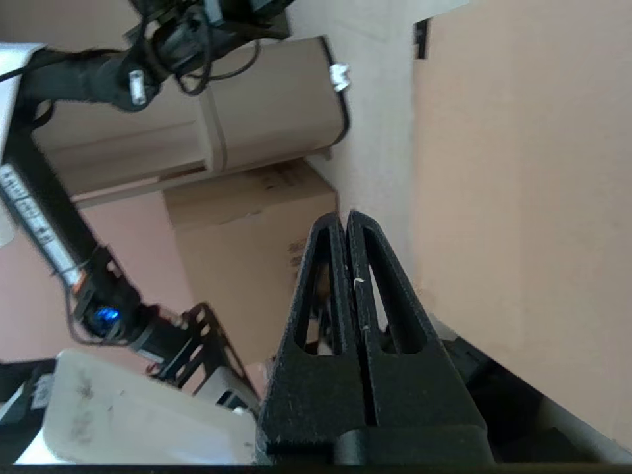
[request] I'd like the distance from the camera to the surface at column 385, row 42. I need it in mm.
[reply] 708
[request] Checking: how far is the surface at column 253, row 93 from my camera right now (mm)?
[reply] 868
[request] Measure how far the surface at column 216, row 274 and the surface at column 29, row 351 are from each other. I need it in mm.
[reply] 663
[request] how far away is the surface at column 552, row 147 from the surface at column 205, row 270
I need it in mm.
[reply] 924
